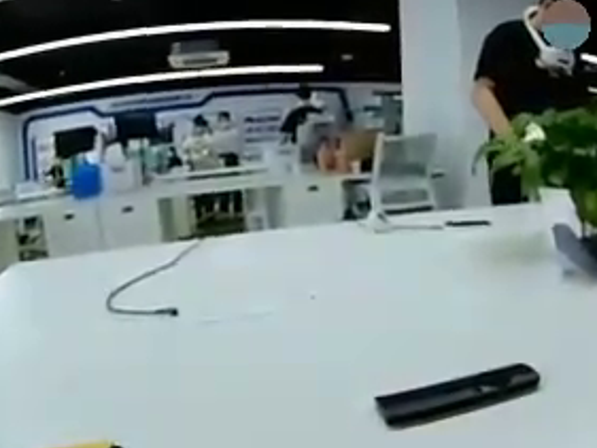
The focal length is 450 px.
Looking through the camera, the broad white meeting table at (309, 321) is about 0.6 meters away.
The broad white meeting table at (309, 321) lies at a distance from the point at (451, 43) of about 3.0 meters.
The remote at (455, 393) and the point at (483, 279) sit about 0.4 meters from each other.
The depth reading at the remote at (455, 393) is 0.3 meters.
